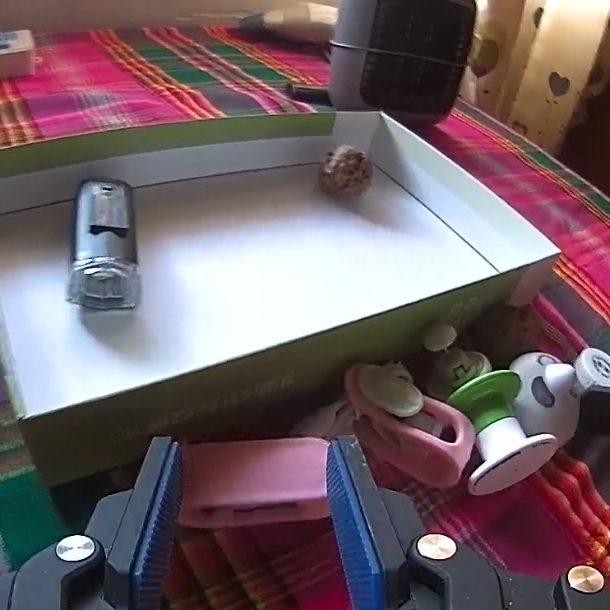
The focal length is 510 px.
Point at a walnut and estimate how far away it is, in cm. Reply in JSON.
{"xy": [345, 170], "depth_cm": 25.4}
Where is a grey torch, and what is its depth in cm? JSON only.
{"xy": [101, 244], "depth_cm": 17.7}
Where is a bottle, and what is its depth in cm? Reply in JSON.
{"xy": [600, 372], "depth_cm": 18.3}
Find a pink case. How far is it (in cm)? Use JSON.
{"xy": [253, 491], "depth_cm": 12.2}
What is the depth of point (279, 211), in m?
0.25
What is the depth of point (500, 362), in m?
0.19
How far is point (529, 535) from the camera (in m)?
0.14
